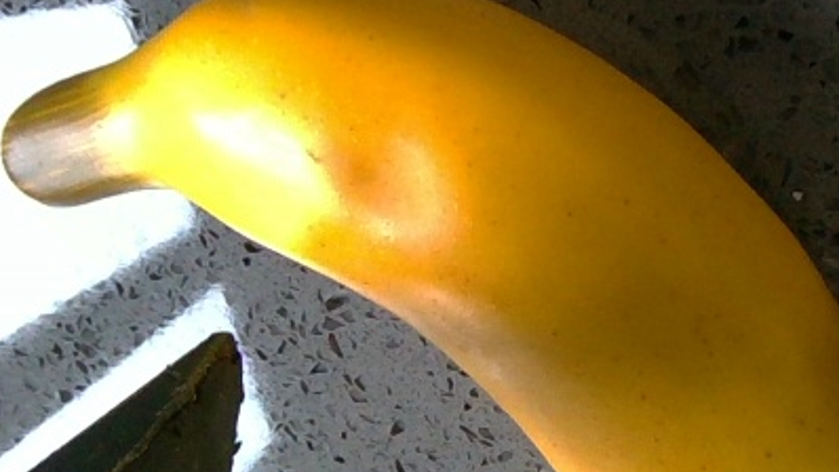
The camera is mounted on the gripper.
Looking at the image, is the banana at (391,131) situated on the gripper's left or right? Tell me briefly.
From what I can see, left.
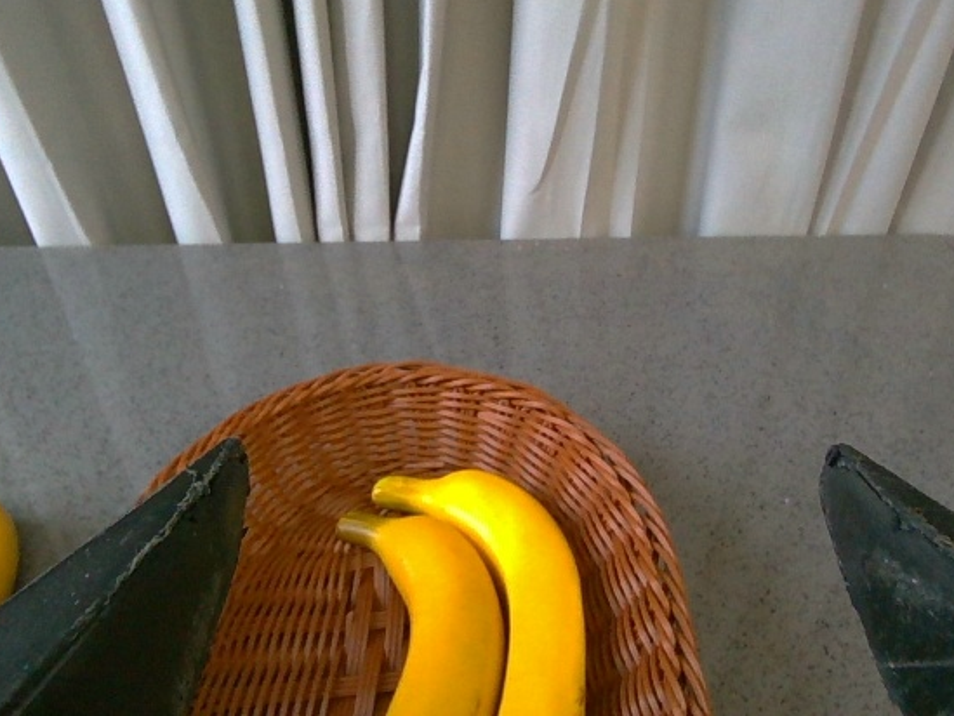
Looking at the image, is the apple basket at (313,624) situated on the gripper's left or right? Tell me briefly.
From what I can see, left.
